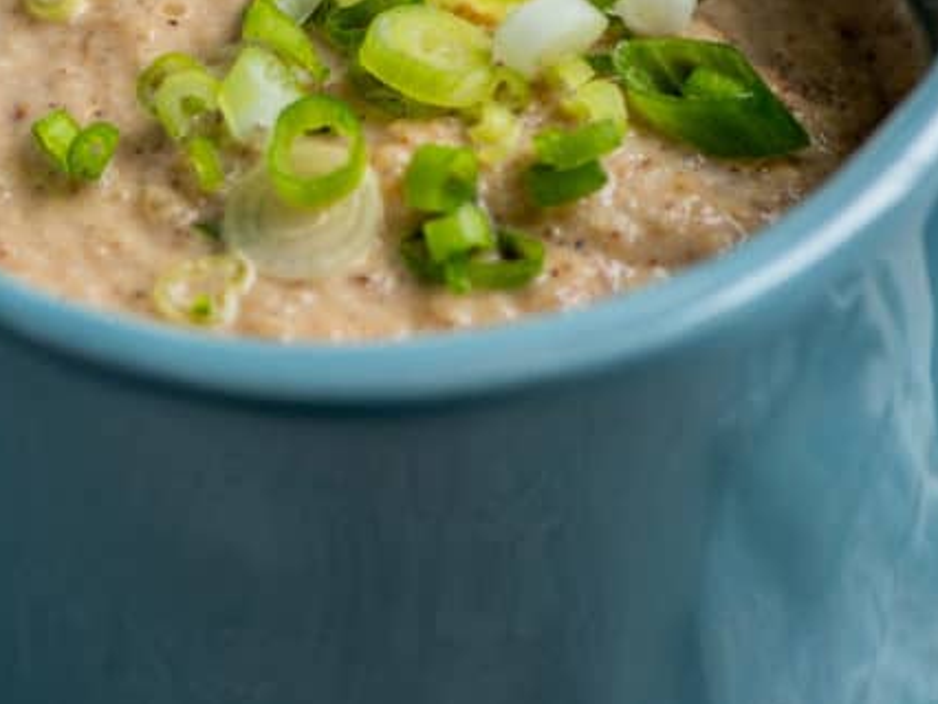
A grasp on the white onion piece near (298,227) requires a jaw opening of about 0.8 centimetres.
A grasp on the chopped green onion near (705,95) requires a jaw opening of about 0.8 centimetres.
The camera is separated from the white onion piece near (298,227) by 35.9 centimetres.
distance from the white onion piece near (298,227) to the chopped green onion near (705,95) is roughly 3.4 centimetres
